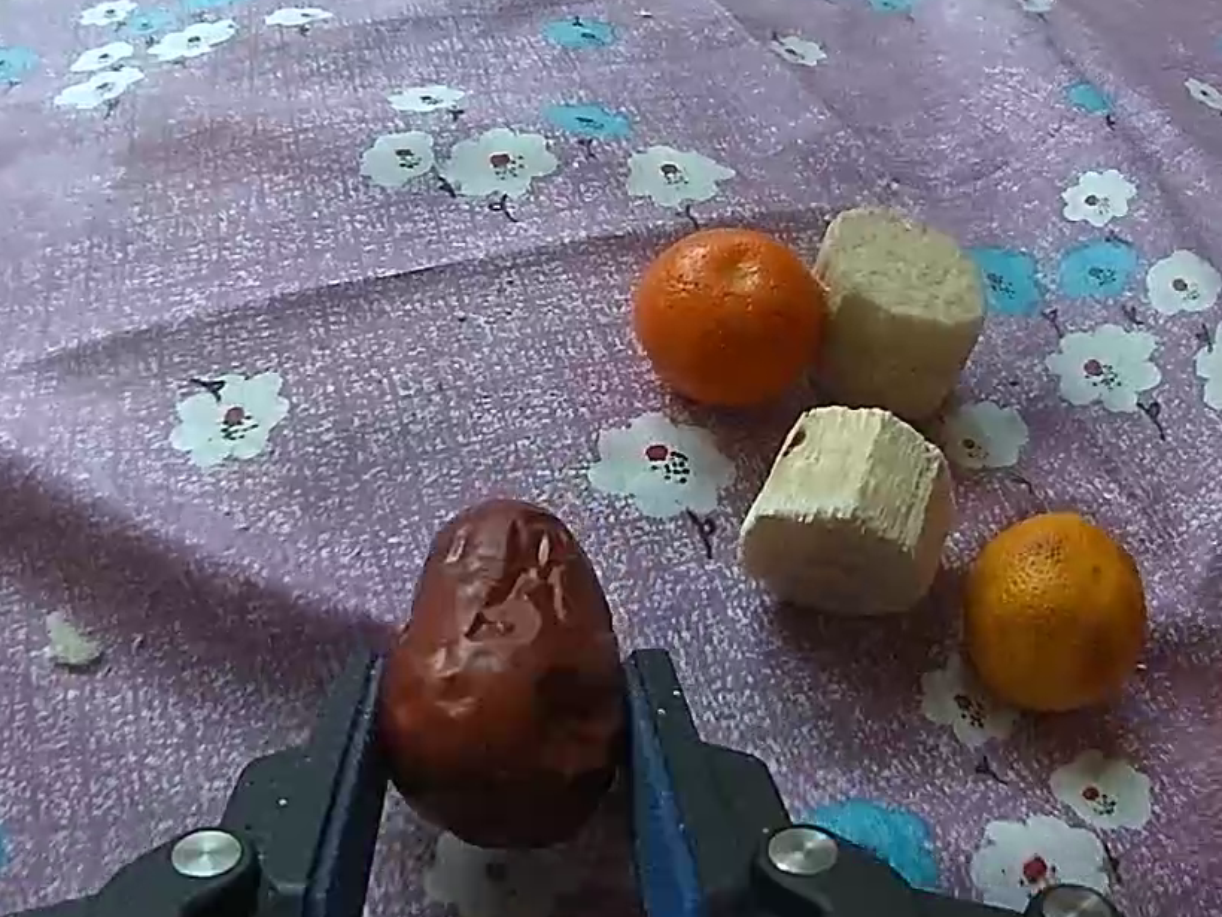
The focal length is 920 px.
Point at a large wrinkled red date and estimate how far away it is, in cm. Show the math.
Pixel: (502, 680)
Opposite edges: (385, 673), (620, 673)
Apparent size = 620 - 385 = 235 px
Actual size ≈ 2.8 cm
Depth = focal length * actual size / apparent size = 920 * 2.8 / 235 = 11.0 cm
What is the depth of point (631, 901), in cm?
11.7
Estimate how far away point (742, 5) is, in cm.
27.4
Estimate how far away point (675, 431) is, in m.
0.17
